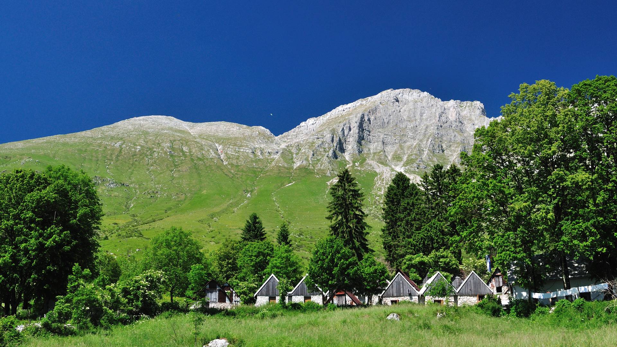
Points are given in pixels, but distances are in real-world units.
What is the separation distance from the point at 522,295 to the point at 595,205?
10.8 metres

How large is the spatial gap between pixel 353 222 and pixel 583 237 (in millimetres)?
24021

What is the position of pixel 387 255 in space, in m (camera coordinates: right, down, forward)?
(11.58, 12.05, 52.84)

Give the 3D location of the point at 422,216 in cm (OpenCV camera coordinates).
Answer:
(1480, 559, 4672)

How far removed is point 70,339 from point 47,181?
18.1 meters

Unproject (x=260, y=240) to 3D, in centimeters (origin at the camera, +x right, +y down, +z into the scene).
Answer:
(-913, 1282, 6862)

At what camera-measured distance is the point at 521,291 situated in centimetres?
3125

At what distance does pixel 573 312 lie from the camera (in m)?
20.8

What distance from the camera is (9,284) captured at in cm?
2703

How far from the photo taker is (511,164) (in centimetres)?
2772

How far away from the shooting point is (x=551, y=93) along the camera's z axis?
27.6 m

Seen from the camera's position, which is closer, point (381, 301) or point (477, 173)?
point (477, 173)

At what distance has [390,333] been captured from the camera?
1909cm

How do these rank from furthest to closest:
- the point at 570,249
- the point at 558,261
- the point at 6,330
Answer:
1. the point at 558,261
2. the point at 570,249
3. the point at 6,330

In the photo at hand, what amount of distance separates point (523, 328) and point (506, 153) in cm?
1354

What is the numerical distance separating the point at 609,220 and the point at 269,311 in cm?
2655

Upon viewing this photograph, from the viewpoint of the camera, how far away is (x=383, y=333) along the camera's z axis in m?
19.3

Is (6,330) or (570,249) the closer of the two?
(6,330)

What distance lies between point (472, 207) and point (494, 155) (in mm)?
4639

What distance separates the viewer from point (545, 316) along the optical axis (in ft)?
74.2

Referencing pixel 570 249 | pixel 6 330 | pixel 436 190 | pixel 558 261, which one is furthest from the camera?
pixel 436 190

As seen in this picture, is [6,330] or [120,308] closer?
[6,330]

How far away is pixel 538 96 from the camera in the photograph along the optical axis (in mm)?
28031
